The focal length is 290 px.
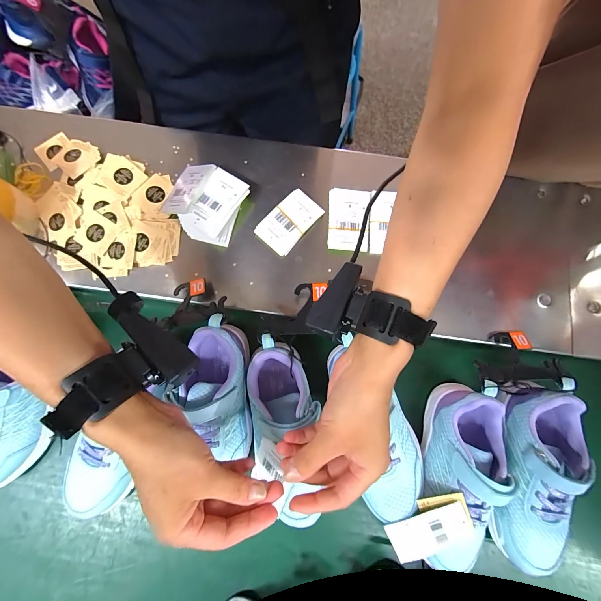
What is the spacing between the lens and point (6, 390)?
294 millimetres

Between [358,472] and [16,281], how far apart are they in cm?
27.3

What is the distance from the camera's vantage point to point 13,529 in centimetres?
33.3

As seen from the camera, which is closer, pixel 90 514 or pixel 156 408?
pixel 156 408

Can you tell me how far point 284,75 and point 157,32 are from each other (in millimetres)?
161

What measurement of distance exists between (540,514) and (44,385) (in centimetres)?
44.7

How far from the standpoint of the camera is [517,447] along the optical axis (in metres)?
0.311

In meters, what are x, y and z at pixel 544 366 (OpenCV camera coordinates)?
(0.274, 0.074, 0.326)

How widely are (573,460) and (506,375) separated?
4.14 inches

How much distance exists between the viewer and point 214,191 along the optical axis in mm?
360

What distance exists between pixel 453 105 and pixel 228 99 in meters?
0.355

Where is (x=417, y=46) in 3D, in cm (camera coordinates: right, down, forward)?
(53.3, -115.3, 131.9)

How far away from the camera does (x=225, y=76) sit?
39.2cm

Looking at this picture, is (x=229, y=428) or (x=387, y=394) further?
(x=229, y=428)

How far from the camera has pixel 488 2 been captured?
158 mm

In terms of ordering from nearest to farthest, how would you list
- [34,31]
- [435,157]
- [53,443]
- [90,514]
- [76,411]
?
[76,411], [435,157], [90,514], [53,443], [34,31]

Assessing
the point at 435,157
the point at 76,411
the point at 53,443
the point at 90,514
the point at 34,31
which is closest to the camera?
the point at 76,411

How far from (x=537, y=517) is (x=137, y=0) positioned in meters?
0.707

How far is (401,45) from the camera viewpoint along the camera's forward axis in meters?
1.340

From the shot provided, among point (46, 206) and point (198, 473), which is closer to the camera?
point (198, 473)

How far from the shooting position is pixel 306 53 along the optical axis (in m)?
0.366

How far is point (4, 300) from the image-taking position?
0.181 metres

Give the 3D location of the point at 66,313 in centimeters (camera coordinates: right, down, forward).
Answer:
(-16.9, 1.0, 21.0)
